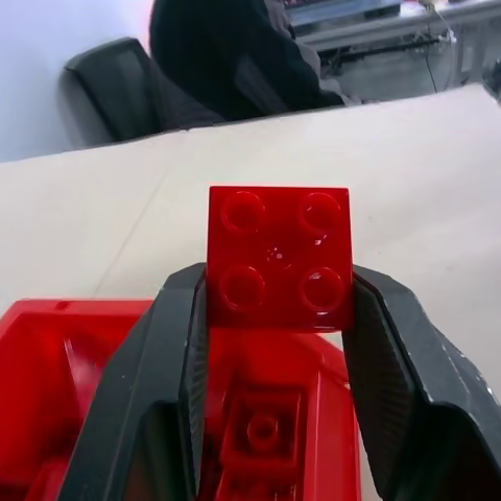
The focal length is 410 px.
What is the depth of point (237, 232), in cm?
9.4
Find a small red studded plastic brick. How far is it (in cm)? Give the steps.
Location: (279, 259)
Endpoints: (208, 257), (351, 260)
Span in pixels = sqrt((351 - 208)^2 + (260 - 257)^2) = 143 px
Physical span: about 3.2 cm
Distance = focal length * physical span / span in pixels = 410 * 3.2 / 143 = 9.2 cm
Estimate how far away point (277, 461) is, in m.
0.171
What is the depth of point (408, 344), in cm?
6.5
